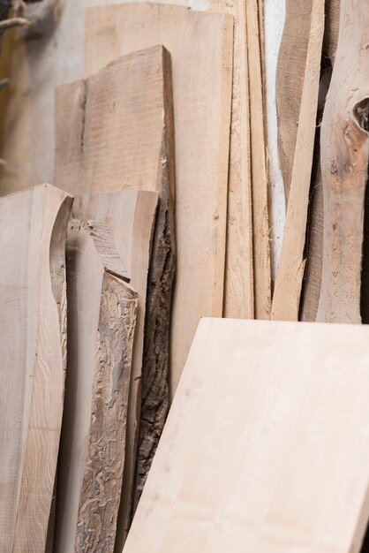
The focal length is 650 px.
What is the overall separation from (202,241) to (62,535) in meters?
0.71

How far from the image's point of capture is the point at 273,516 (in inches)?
38.6

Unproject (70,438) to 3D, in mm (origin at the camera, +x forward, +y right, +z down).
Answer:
(1406, -247, 350)

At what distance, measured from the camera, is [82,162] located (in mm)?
1764

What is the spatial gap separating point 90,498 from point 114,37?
3.90ft

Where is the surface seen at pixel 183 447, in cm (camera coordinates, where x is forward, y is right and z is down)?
(115, 0, 30)

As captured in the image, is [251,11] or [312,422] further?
[251,11]

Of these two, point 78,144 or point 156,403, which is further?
point 78,144

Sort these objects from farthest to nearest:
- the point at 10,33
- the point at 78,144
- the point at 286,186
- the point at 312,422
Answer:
1. the point at 10,33
2. the point at 78,144
3. the point at 286,186
4. the point at 312,422

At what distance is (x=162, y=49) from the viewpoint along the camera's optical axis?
1.58 m

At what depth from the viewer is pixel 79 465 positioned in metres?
1.38

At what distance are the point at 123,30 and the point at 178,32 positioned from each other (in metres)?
0.22

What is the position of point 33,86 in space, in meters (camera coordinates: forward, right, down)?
(2.20, -0.51, -0.64)

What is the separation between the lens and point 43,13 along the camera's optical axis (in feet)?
7.02

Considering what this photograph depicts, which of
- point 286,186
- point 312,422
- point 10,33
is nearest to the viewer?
point 312,422

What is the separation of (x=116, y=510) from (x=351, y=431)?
0.58m

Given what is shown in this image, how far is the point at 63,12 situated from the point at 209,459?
156 cm

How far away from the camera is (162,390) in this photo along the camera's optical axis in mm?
1494

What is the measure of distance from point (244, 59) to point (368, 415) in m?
0.86

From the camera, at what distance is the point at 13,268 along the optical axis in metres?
1.44

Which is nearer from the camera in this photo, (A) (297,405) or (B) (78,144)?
(A) (297,405)

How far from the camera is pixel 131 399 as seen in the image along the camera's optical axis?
139cm

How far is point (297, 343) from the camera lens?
110 centimetres
